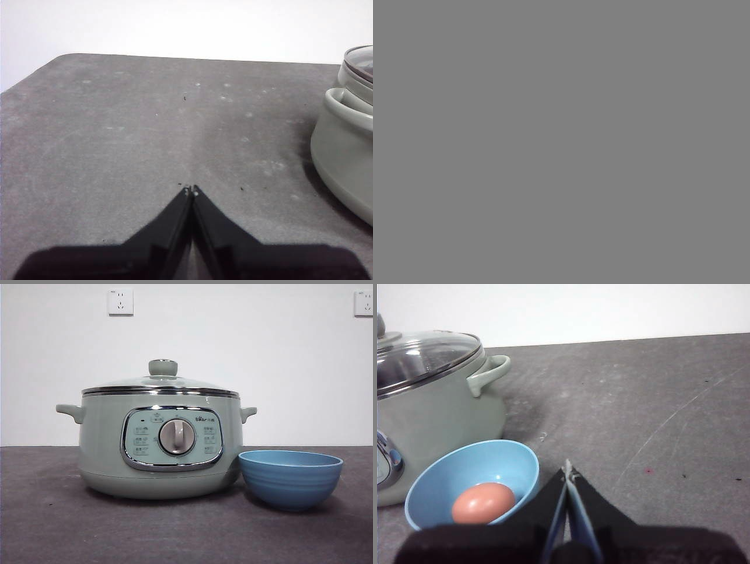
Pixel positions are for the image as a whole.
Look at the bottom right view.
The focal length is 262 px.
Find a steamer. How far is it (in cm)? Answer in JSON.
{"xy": [435, 412], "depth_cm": 26.6}
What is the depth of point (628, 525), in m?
0.078
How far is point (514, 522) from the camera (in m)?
0.078
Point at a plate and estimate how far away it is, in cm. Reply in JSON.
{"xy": [447, 477], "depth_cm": 27.5}
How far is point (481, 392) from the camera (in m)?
0.307
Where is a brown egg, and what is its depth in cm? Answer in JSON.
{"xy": [482, 503], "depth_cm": 24.3}
